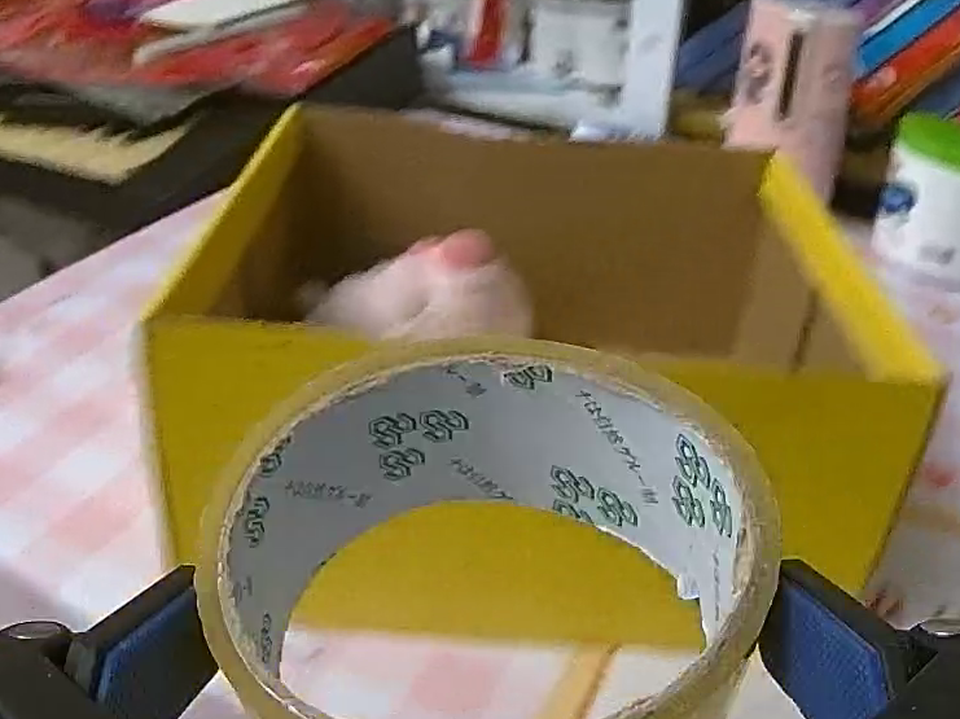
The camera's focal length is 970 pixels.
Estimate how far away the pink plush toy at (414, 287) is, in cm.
41.8
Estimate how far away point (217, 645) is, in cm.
11.6
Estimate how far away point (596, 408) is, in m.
0.164
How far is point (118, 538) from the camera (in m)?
0.352
